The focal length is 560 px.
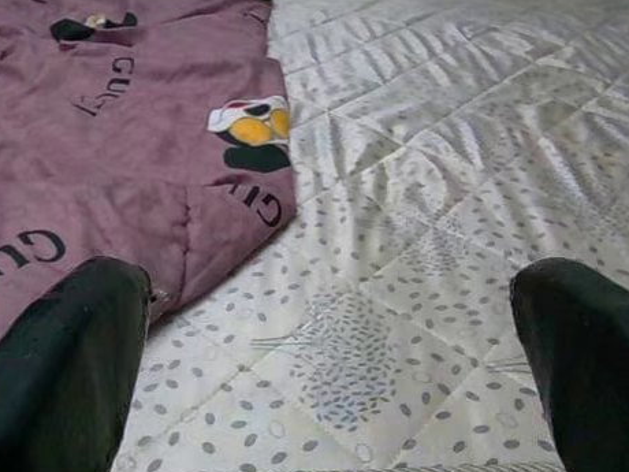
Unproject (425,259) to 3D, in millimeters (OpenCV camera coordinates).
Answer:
(83, 18, 420)

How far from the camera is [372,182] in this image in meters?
0.498

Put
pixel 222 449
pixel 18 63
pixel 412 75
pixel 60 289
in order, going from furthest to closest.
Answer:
pixel 412 75, pixel 18 63, pixel 222 449, pixel 60 289

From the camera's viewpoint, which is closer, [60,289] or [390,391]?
[60,289]

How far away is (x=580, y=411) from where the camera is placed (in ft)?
0.269

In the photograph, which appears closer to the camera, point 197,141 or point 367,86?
point 197,141

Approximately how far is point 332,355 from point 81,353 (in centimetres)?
28.1

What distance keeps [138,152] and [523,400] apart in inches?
13.90

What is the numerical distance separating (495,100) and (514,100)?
0.071 feet

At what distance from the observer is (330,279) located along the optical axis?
1.298ft

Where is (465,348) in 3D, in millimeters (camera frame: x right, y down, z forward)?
(95, 71, 354)

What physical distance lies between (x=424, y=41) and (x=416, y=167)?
0.317 m

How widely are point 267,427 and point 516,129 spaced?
42.3cm

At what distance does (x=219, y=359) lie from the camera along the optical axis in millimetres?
334

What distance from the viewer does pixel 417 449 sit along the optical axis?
0.975 ft

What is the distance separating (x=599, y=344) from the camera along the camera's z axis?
76mm

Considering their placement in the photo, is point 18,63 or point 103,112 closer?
point 103,112

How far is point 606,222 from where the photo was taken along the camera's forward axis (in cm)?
46.4

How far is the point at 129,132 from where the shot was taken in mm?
502

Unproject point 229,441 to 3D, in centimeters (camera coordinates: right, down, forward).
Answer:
(-4.6, 10.9, 29.3)

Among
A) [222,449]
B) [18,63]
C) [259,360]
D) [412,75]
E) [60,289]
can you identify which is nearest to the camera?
[60,289]

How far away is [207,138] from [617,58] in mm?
567

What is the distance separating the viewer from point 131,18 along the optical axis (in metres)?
0.699
